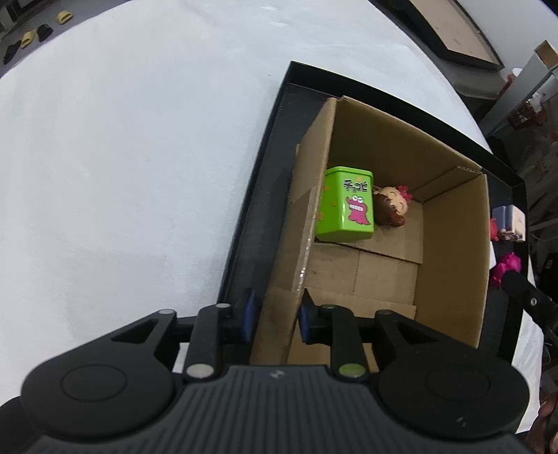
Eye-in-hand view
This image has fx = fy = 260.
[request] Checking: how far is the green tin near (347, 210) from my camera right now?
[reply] From the viewpoint of this photo, the green tin near (347, 210) is 0.18 m away.
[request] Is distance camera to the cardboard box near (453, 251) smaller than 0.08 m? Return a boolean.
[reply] false
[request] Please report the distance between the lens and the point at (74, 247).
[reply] The distance between the lens and the point at (74, 247) is 0.20 m.
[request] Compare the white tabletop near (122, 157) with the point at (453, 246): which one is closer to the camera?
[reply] Of the two, the white tabletop near (122, 157) and the point at (453, 246), the one nearest the camera is the point at (453, 246).
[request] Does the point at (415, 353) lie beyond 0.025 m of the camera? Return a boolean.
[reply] true
